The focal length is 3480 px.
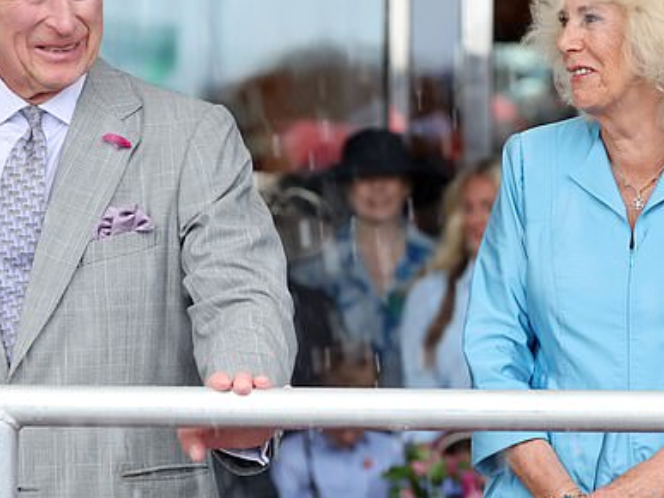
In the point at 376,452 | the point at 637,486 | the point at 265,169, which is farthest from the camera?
the point at 265,169

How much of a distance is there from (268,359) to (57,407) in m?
0.61

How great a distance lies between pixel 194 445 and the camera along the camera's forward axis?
196 inches

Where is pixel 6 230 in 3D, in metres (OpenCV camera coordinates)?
(-0.54, -0.03, 5.73)

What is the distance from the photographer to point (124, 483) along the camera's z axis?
5632 mm

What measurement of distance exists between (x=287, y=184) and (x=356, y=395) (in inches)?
395

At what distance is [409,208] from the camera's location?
12.7m

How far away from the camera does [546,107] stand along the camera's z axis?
1570 centimetres

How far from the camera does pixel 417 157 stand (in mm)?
15101

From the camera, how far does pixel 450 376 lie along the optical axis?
11120mm

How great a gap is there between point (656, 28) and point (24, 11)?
1103mm

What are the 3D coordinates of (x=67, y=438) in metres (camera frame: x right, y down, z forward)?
(-0.43, 0.31, 5.62)

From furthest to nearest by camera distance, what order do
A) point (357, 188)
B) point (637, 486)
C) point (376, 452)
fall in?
point (357, 188) > point (376, 452) > point (637, 486)

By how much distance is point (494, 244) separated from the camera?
6.10 meters

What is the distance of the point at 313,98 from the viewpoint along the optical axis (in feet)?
49.8

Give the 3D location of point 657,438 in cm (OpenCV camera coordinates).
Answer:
(54, 31, 579)

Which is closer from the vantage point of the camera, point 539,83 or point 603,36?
point 603,36

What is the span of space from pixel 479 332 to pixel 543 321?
0.11 m

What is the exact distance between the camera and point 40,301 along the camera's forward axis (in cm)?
557

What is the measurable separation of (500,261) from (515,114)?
31.5 feet

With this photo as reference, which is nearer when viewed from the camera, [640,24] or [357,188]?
[640,24]

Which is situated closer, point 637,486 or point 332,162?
point 637,486

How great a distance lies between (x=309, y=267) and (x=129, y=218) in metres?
7.19
